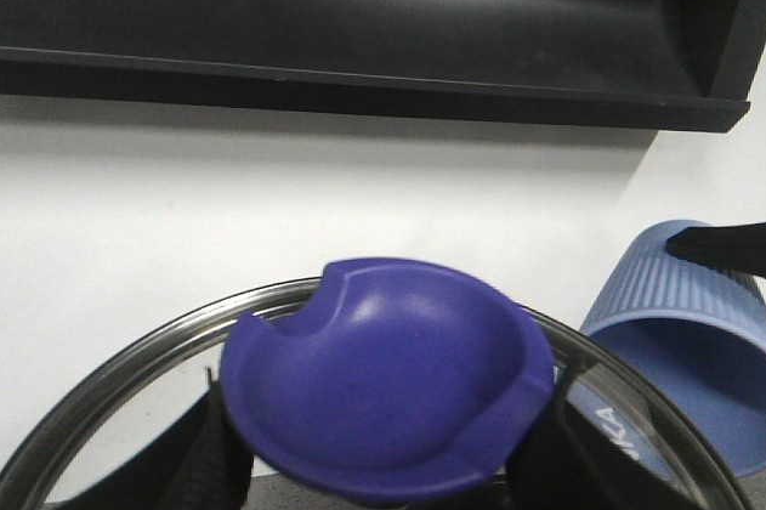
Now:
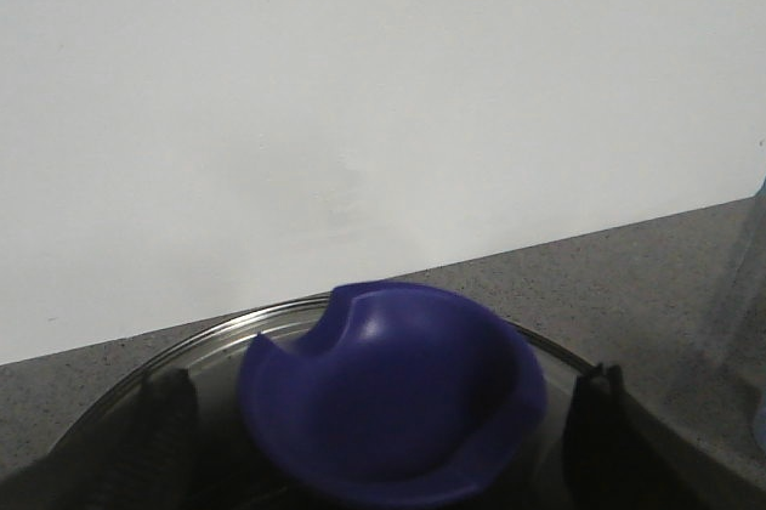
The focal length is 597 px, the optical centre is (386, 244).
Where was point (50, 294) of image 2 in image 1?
hidden
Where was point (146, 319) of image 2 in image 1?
hidden
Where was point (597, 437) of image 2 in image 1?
on the gripper
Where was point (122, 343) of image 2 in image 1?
hidden
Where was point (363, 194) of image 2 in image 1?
hidden
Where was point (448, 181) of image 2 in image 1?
hidden
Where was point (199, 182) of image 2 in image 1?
hidden
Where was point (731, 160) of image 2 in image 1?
out of view
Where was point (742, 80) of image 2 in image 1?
out of view
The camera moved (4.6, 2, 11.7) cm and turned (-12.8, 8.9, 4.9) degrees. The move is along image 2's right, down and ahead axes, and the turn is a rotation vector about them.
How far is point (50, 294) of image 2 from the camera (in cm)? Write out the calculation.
Same point in image 1: hidden, so can't triangulate
Depth ≈ 36.5 cm
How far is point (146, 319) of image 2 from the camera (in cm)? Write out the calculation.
Same point in image 1: hidden, so can't triangulate
Depth ≈ 40.3 cm
